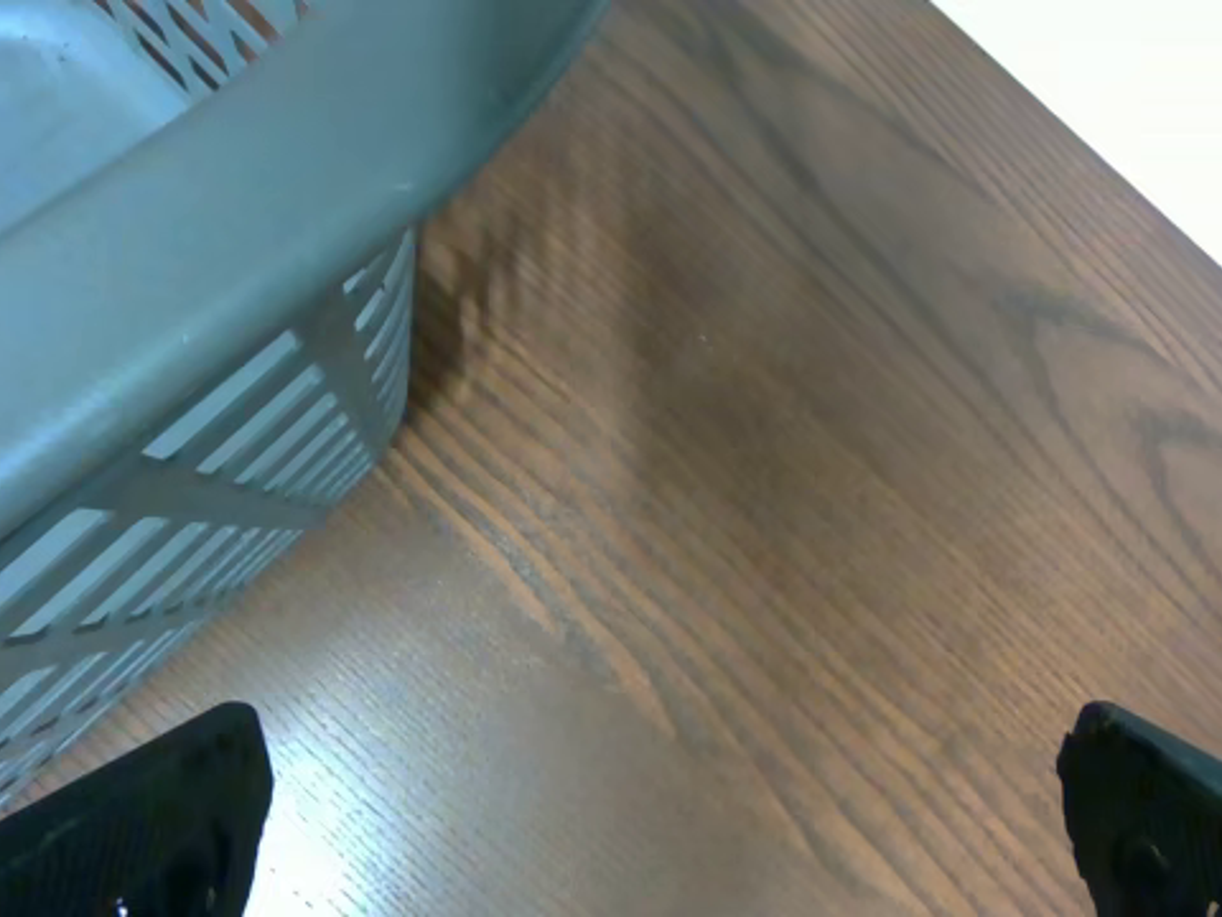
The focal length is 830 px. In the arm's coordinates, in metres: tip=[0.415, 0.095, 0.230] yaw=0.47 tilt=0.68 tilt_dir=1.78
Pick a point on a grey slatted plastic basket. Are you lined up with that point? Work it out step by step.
Grey slatted plastic basket: at (128, 253)
Going straight down, the gripper lands at: (527, 661)
Error right in the picture ~ -0.056 m
Error up in the picture ~ 0.050 m
Picture right, in the arm's axes = (cos(yaw), sin(yaw)) = (cos(0.47), sin(0.47)) = (0.892, 0.453)
Picture up, in the arm's axes = (-sin(yaw), cos(yaw)) = (-0.453, 0.892)
Move = error right * picture right + error up * picture up = -0.056 * (0.892, 0.453) + 0.050 * (-0.453, 0.892) = (-0.073, 0.019) m
Target = tip + move = (0.415, 0.095) + (-0.073, 0.019) = (0.342, 0.114) m
Distance to move = sqrt((-0.073)**2 + 0.019**2) = 0.075 m
Lined up (within 0.02 m)? 0.075 >= 0.02, so no
